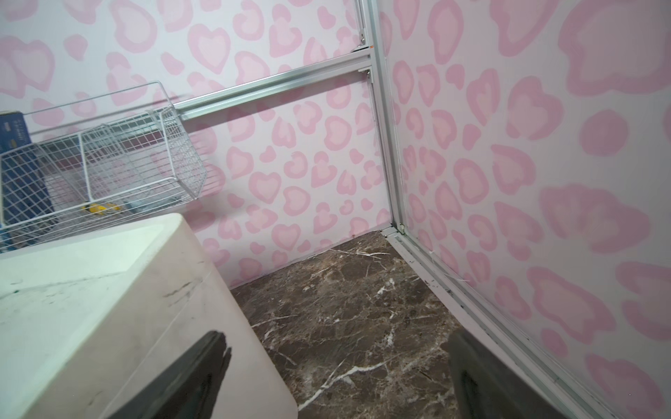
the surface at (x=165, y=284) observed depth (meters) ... 0.167
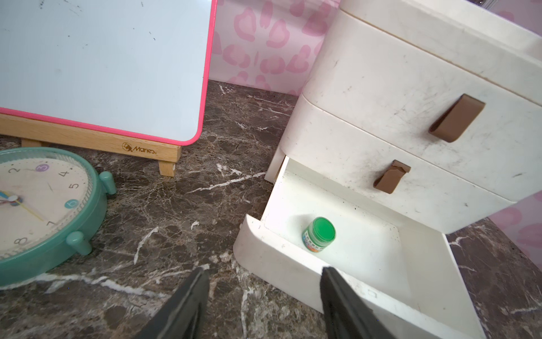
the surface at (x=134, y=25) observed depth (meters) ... 0.194
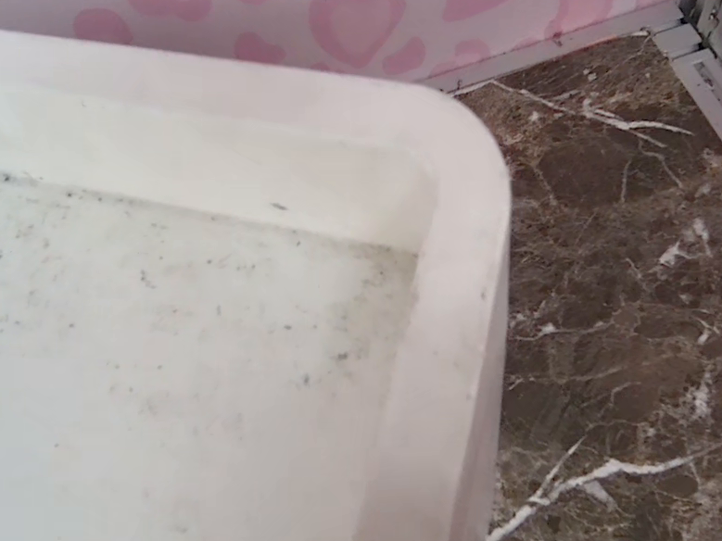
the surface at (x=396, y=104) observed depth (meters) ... 0.130
